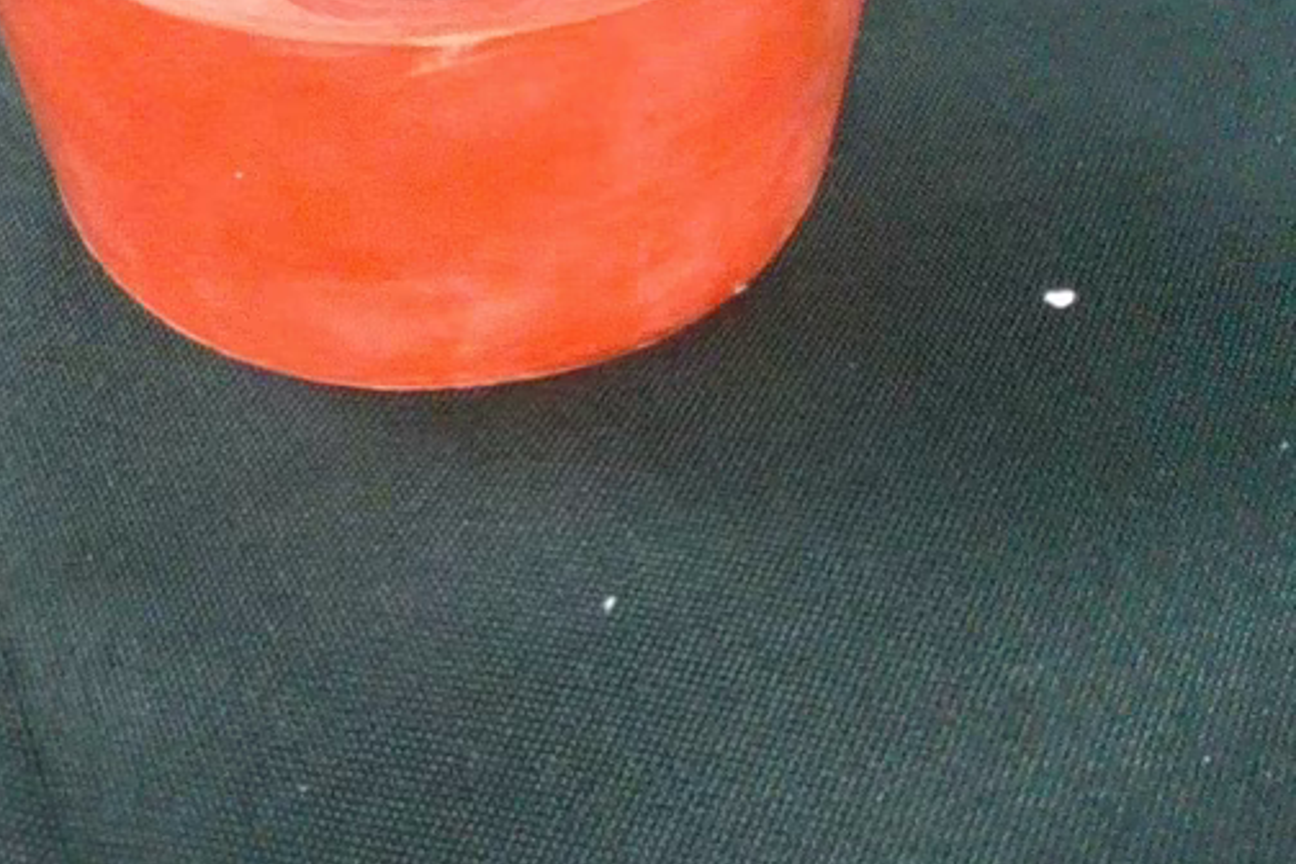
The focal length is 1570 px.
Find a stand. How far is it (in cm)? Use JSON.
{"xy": [423, 137], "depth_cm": 13.2}
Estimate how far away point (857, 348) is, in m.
0.16
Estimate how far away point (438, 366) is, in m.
0.16
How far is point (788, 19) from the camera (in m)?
0.14
